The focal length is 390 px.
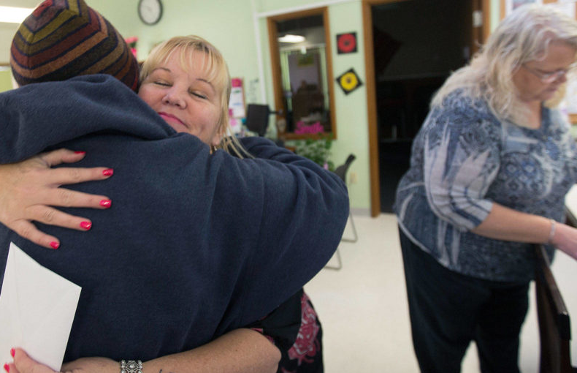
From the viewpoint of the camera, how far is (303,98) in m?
4.75

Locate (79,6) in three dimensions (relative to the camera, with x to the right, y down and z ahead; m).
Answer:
(-0.31, -0.27, 0.56)

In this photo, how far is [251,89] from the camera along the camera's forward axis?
16.1 ft

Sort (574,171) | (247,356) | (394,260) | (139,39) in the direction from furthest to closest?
1. (139,39)
2. (394,260)
3. (574,171)
4. (247,356)

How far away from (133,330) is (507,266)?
4.29 feet

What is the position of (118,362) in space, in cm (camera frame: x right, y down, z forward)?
(-25, 26, 57)

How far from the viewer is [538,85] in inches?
51.7

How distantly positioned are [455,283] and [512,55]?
794mm

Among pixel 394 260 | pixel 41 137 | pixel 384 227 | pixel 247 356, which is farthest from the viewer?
pixel 384 227

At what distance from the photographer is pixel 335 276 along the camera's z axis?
3.22 metres

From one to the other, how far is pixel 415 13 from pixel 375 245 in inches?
229

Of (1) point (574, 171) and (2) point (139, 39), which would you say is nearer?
(1) point (574, 171)

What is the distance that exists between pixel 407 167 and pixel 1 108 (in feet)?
19.4

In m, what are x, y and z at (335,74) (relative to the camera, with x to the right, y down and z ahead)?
(0.51, -1.24, 4.40)

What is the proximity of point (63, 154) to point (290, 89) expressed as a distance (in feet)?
14.4

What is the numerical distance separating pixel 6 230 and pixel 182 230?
0.29m

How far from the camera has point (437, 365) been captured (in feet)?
5.48

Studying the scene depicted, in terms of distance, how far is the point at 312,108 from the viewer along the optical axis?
4.73m

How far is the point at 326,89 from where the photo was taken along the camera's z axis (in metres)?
4.61

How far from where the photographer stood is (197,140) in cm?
62

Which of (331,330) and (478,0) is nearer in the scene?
(331,330)

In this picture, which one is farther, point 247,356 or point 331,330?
point 331,330

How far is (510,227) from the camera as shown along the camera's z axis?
130 centimetres
